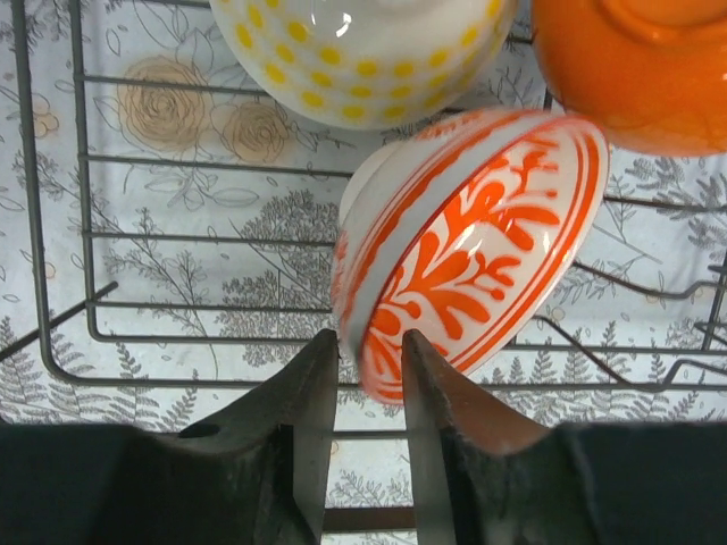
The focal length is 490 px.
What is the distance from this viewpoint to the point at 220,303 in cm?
23.9

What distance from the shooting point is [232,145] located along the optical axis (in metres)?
0.223

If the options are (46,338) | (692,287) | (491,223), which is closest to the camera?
(491,223)

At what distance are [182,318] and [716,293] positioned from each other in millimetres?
289

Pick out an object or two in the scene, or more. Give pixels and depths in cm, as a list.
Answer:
- orange bowl (703,68): 13.5 cm
- tilted red-patterned bowl (476,239): 15.4 cm
- yellow-dotted bowl (362,45): 15.4 cm

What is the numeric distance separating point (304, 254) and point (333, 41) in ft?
0.356

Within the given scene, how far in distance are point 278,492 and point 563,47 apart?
15.9 centimetres

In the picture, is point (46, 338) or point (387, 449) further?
point (387, 449)

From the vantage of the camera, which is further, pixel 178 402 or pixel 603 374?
pixel 603 374

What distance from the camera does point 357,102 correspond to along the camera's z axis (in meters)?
0.177

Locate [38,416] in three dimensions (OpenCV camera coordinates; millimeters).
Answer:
(-160, 71, 242)

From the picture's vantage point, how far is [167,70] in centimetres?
21.2

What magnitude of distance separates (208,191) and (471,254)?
130mm

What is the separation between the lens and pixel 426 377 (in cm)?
10.1

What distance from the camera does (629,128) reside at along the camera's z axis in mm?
168

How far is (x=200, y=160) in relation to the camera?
222 millimetres

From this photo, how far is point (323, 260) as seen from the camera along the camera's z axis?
24.0cm

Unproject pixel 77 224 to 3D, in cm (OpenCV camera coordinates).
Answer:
(-12.9, -2.2, 22.3)
